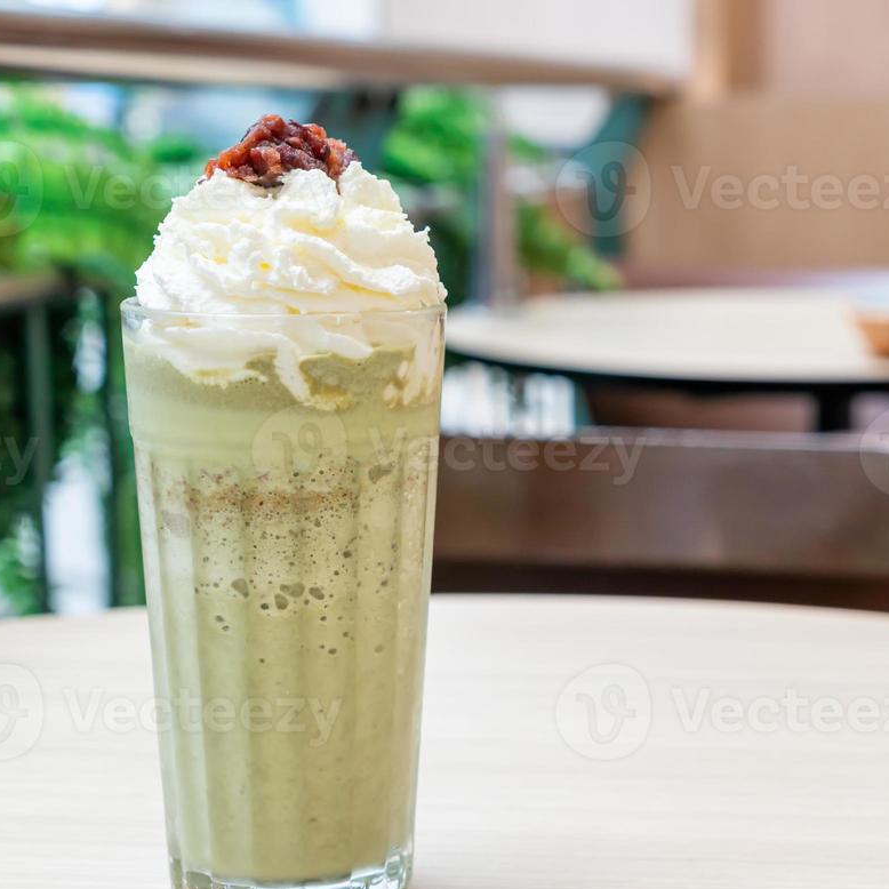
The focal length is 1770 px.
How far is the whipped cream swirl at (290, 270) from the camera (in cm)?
58.4
